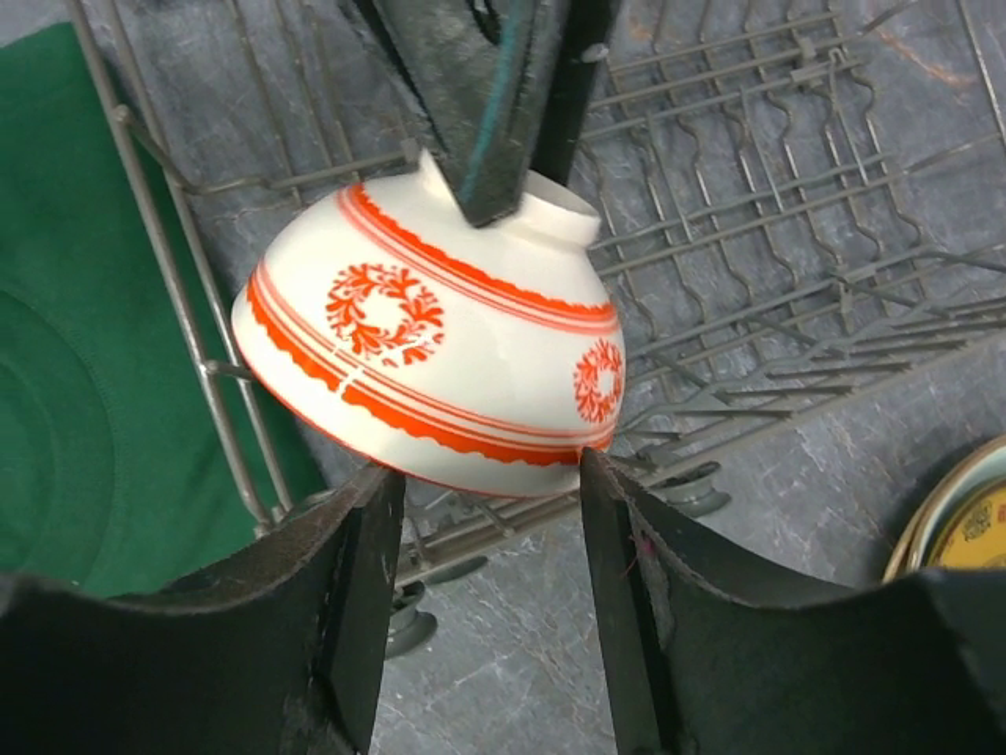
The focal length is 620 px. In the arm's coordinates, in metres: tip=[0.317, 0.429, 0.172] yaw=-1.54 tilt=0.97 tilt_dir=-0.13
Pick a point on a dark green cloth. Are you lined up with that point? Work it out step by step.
Dark green cloth: at (120, 502)
Where the gripper would land if it went straight down: (492, 464)
Error right in the picture ≈ -0.126 m
Error up in the picture ≈ -0.020 m
Picture right, in the arm's axes = (cos(yaw), sin(yaw)) = (cos(-1.54), sin(-1.54)) = (0.031, -1.000)
Picture up, in the arm's axes = (-sin(yaw), cos(yaw)) = (1.000, 0.031)
Move = error right · picture right + error up · picture up = -0.126 · (0.031, -1.000) + (-0.020) · (1.000, 0.031) = (-0.024, 0.125) m
Goal = tip + move = (0.317, 0.429) + (-0.024, 0.125) = (0.293, 0.554) m
Length of the move = √((-0.024)² + 0.125²) = 0.127 m
Lined up (within 0.02 m)? 0.127 ≥ 0.02, so no
